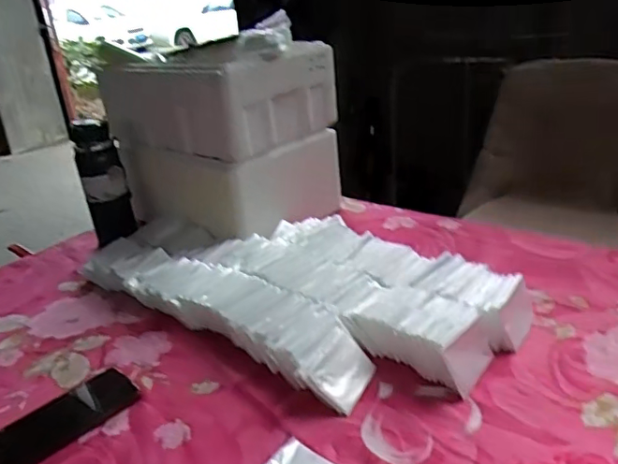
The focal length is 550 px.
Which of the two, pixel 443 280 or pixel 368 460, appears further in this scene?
pixel 443 280

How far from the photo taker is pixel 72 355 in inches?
29.61

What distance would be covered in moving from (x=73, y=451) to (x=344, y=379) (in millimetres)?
306

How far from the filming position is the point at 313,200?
1.009 metres

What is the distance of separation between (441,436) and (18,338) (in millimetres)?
606

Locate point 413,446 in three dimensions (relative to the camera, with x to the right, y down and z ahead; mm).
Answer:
(105, 217, 552)

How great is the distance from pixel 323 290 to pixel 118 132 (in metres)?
0.537

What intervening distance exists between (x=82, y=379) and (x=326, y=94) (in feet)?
1.952

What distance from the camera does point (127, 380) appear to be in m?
0.684

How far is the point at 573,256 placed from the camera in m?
0.829

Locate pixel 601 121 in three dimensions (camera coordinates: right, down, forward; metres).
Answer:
(0.751, -0.285, 1.406)

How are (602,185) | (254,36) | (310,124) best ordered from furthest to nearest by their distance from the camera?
(602,185) > (310,124) > (254,36)

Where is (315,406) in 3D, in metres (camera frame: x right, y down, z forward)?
(0.007, 0.197, 0.618)

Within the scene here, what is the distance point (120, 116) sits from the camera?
3.325 ft

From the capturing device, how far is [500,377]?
0.620m

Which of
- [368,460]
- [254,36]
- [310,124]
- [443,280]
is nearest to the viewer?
[368,460]

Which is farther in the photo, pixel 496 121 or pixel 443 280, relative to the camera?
pixel 496 121

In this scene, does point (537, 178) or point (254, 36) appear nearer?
point (254, 36)

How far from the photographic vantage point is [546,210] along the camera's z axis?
1.444 meters

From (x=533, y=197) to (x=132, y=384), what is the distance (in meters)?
1.249

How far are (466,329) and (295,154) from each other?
0.459 metres

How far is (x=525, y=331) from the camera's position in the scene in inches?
26.63

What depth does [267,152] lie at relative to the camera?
0.903m
